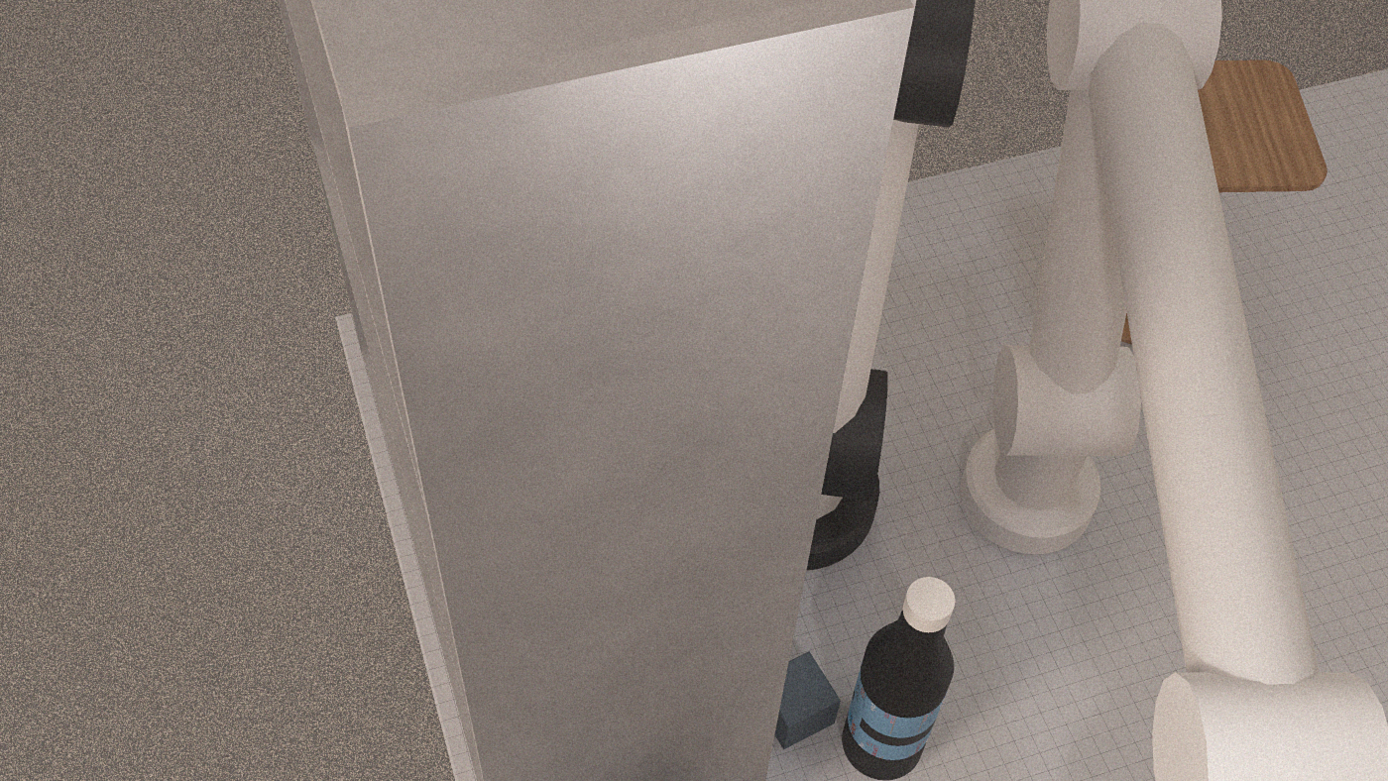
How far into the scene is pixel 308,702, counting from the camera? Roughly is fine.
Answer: 217 cm
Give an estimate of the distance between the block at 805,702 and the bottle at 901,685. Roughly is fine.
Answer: 12 cm
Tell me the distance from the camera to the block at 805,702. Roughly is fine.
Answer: 115 cm
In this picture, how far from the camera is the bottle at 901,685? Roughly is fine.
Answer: 104 cm
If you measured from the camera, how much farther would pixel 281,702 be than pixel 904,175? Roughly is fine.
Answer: 118 cm
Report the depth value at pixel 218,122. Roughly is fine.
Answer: 277 cm
